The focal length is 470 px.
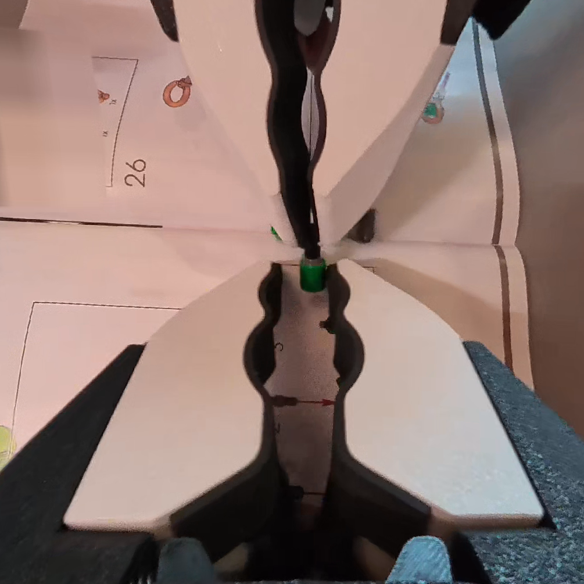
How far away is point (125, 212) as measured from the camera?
155 mm

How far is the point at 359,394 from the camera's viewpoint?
83 mm

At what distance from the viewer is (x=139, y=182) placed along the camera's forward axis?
0.157 meters

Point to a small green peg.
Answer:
(313, 279)

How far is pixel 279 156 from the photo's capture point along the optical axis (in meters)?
0.111

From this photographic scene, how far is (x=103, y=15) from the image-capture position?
0.585ft

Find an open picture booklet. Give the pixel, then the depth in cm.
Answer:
[107, 271], 14.9 cm

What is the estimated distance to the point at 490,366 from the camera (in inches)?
3.46

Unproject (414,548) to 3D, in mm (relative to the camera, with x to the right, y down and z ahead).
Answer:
(16, 32, 58)

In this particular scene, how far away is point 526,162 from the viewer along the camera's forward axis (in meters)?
0.162

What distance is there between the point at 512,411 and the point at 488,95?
0.444 feet

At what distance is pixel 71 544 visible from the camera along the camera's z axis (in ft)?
0.203

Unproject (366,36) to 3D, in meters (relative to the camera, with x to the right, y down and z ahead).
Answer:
(0.015, -0.052, 0.095)
